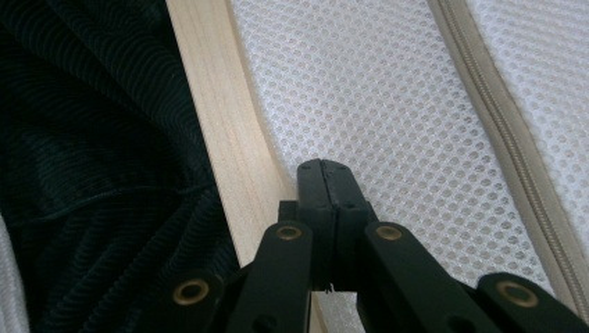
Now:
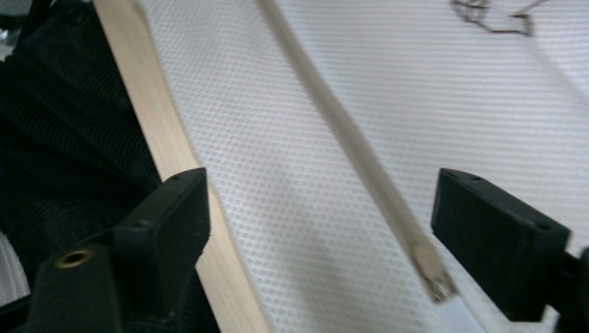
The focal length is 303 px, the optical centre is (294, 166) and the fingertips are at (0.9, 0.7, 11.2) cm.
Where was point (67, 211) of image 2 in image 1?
[67, 155]
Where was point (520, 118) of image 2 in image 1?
out of view
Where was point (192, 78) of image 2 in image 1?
out of view
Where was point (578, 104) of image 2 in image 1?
out of view
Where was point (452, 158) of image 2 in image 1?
out of view
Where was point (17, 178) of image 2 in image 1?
[2, 97]
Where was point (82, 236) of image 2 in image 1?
[86, 193]
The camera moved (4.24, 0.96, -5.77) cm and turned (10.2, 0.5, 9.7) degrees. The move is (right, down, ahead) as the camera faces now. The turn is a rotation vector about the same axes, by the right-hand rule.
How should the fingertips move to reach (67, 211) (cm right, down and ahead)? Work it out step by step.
In image 1: (67, 155)
Lens distortion: small
With the camera's turn undone = (67, 155) rotated by (-10.2, -0.5, -9.7) degrees = (64, 249)
Parallax in y = 249 - 211 = 38 px
Pixels from centre = 249 - 166 = 83 px
Depth = (focal length * move down - pixels from centre * move ahead) / parallax = (303 * 0.96 - 83 * (-5.77)) / 38 = (290.88 - (-478.91)) / 38 = 769.79 / 38 = 20.3 cm
Right of the camera ~ -15.4 cm
Down from the camera ~ 3.1 cm
From the fingertips = (right, down, depth) - fingertips = (-15.4, 3.1, 20.3) - (0.9, 0.7, 11.2) = (-16.3, 2.4, 9.1) cm
Would the fingertips close on that exact spot? no
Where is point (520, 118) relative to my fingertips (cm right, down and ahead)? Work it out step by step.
In image 1: out of view, so can't triangulate
Depth by eye ~ 15.7 cm
Right of the camera ~ 11.9 cm
Down from the camera ~ -2.5 cm
From the fingertips = (right, down, depth) - fingertips = (11.9, -2.5, 15.7) - (0.9, 0.7, 11.2) = (11.0, -3.2, 4.5) cm
Would the fingertips close on that exact spot? no
